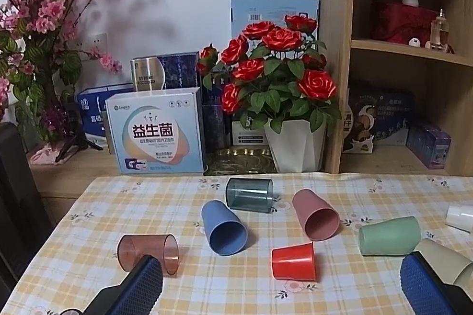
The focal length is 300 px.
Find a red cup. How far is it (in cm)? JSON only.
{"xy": [294, 262], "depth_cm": 44.1}
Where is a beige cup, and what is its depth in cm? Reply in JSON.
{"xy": [444, 261], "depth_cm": 41.8}
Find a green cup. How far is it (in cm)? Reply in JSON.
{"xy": [388, 235], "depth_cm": 48.9}
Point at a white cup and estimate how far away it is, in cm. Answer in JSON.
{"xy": [461, 218], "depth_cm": 55.5}
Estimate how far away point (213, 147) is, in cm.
95.8
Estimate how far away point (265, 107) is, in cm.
65.5
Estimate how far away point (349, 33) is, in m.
0.594
